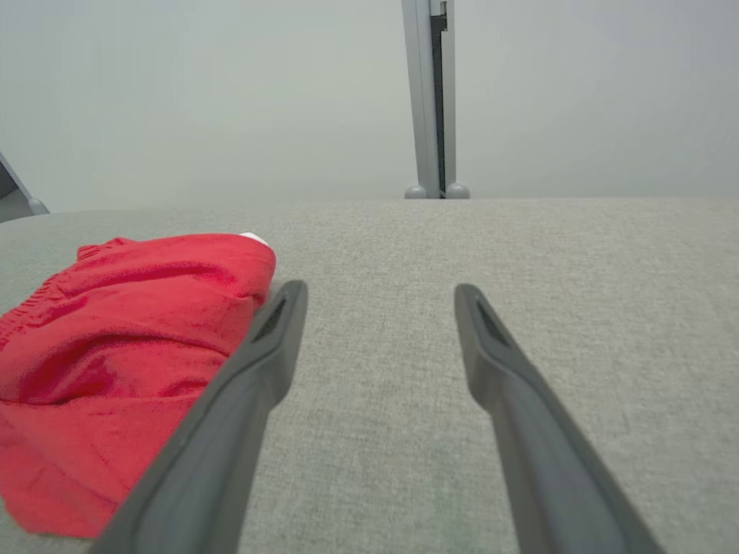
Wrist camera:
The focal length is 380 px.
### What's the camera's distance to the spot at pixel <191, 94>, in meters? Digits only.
0.636

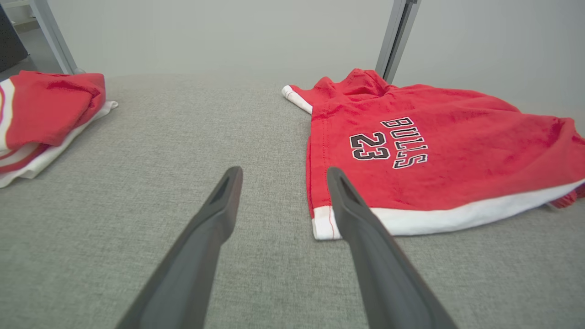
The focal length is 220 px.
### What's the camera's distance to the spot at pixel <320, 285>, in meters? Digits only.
0.133

